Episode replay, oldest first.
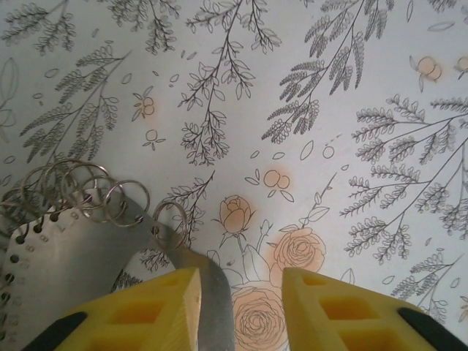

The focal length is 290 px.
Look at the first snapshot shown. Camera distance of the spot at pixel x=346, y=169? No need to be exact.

That's 0.15 meters.

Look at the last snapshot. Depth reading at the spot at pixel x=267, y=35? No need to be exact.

Maybe 0.14 meters.

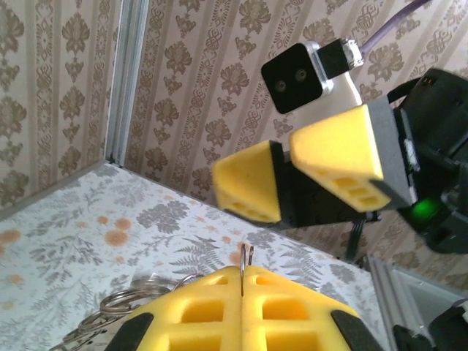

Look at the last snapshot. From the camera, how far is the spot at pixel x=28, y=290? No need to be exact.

About 0.39 meters.

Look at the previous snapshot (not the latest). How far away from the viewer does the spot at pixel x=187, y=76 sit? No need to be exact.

About 0.14 meters.

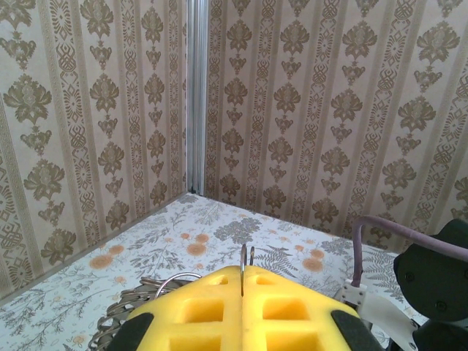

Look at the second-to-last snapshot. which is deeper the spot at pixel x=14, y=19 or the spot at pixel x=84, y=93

It's the spot at pixel x=84, y=93.

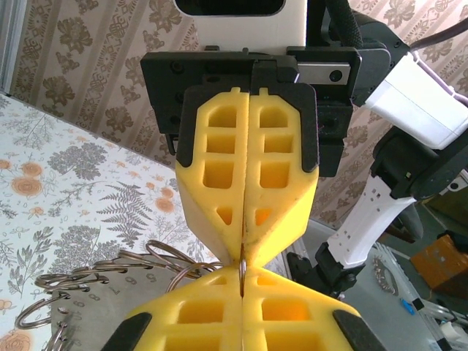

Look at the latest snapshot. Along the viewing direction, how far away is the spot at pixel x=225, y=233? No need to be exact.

0.09 meters.

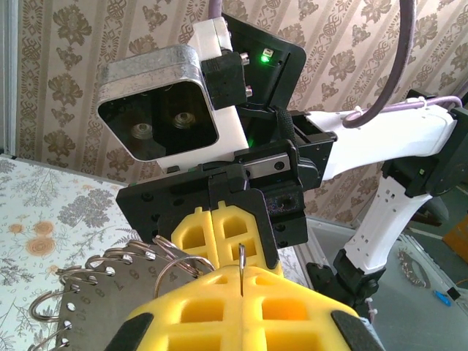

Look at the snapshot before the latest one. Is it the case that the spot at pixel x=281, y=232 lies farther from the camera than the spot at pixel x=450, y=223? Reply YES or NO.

NO

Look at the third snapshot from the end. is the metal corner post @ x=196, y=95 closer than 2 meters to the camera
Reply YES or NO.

YES

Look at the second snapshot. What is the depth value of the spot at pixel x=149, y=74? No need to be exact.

The depth is 0.69 meters.

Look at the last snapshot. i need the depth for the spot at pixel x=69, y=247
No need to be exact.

Maybe 0.49 meters.

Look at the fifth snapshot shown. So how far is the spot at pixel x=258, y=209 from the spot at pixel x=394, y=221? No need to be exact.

They're about 0.42 meters apart.

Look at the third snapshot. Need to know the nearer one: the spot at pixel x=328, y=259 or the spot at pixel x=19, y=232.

It looks like the spot at pixel x=19, y=232 is nearer.

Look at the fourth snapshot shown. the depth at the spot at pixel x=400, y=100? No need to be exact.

It's about 0.29 meters away.

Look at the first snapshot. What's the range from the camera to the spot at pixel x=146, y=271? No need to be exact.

Roughly 0.14 meters from the viewpoint.

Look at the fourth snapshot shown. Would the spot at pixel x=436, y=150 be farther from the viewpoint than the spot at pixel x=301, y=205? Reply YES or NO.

YES

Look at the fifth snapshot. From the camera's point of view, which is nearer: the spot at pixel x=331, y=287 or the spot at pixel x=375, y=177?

The spot at pixel x=331, y=287 is the nearer one.

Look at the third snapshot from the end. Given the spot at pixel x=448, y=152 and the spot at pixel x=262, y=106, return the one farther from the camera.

the spot at pixel x=262, y=106

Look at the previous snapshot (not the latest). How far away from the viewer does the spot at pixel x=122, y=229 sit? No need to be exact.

0.49 meters or so.

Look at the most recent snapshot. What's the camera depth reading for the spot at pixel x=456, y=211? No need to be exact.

Approximately 3.22 meters.

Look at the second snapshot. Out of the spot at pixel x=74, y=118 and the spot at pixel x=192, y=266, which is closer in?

The spot at pixel x=192, y=266 is the nearer one.

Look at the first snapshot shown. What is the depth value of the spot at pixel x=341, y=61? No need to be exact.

0.15 meters from the camera.

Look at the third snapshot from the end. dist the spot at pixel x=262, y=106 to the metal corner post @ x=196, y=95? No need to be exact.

Best guess: 0.19 meters.

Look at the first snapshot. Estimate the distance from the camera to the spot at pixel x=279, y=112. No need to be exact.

I'd say 0.15 meters.

